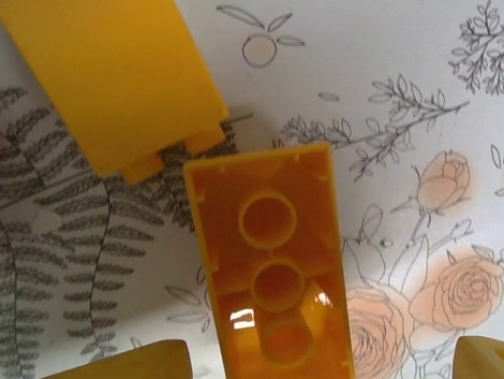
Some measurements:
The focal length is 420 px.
How far would the fingers have to move in a straight line to touch the overturned orange brick located at (275, 278)?
[1] 2cm
[2] 1cm
[1]
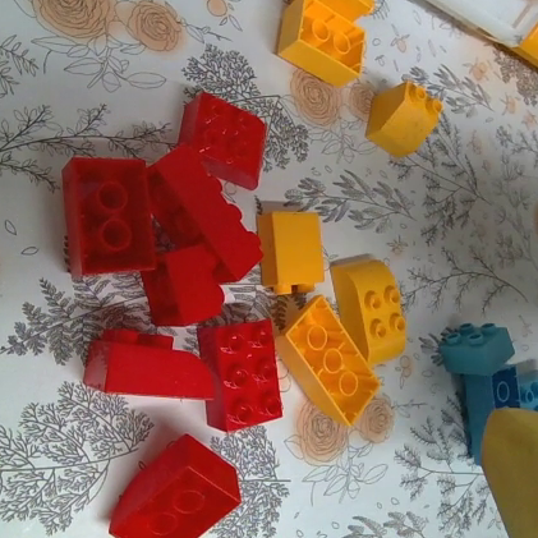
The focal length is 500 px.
How far would the fingers have to move in a straight line to touch the red brick located at (176, 496)?
[1] 24cm
[2] 13cm
[3] 83cm
[4] 45cm
[2]
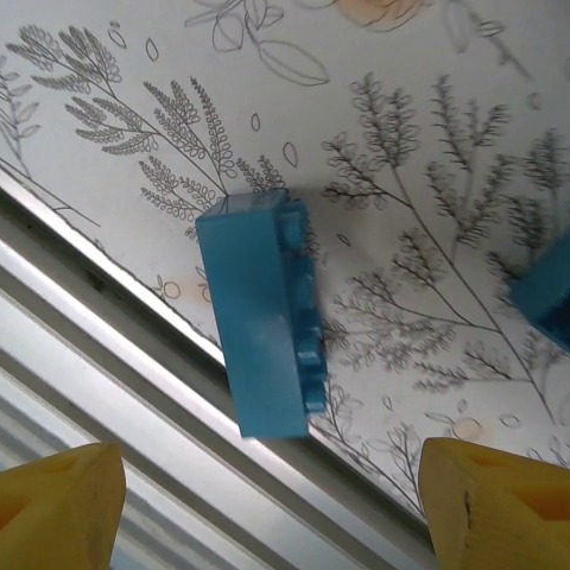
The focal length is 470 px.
How far would the fingers have to move in a straight line to touch the blue lego located at (264, 315)? Roughly is fine.
4cm
